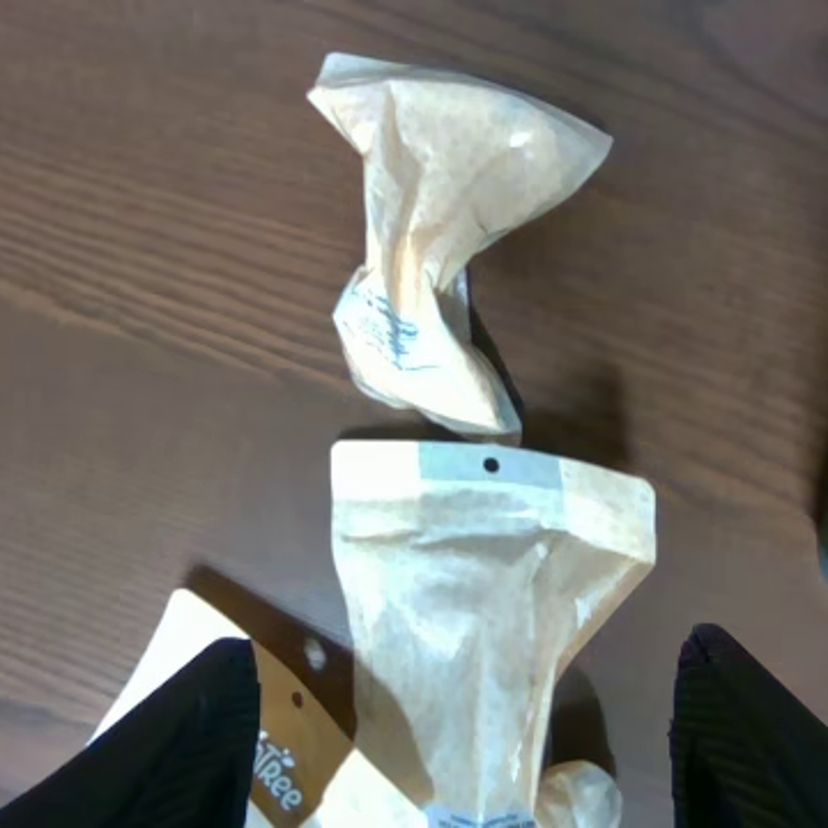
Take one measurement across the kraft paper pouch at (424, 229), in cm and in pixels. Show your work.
Actual size: about 15.8 cm
Edge pixels: (373, 396), (472, 78)
Size in the image = sqrt((472 - 373)^2 + (396 - 78)^2) = 333 px
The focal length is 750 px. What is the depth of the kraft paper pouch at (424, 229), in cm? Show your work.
Depth = focal length * actual size / size in the image = 750 * 15.8 / 333 = 35.6 cm
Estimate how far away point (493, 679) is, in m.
0.327
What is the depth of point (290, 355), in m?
0.384
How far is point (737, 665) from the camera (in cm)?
8.1
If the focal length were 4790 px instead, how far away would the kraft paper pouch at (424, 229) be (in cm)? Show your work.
Depth = focal length * actual size / size in the image = 4790 * 15.8 / 333 = 227.3 cm
